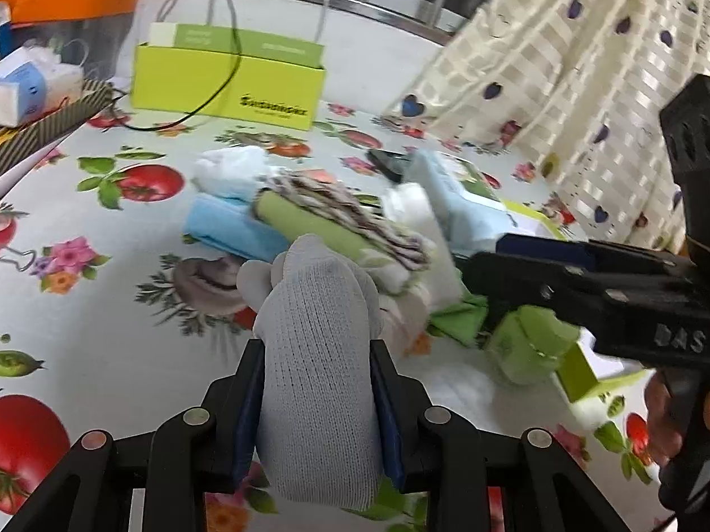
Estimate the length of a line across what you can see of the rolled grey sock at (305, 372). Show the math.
Physical span ≈ 2.8 cm
Endpoints: (265, 374), (370, 371)
Span in the image = √((370 − 265)² + (374 − 371)²) = 105 px
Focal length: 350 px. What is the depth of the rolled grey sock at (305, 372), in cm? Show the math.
Distance from the camera = focal length × physical span / span in the image = 350 × 2.8 / 105 = 9.3 cm
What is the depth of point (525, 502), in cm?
4.9
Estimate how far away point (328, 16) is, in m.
0.518
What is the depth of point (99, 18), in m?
0.384
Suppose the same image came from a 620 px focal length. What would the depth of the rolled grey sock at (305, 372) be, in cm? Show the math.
Distance from the camera = focal length × physical span / span in the image = 620 × 2.8 / 105 = 16.5 cm
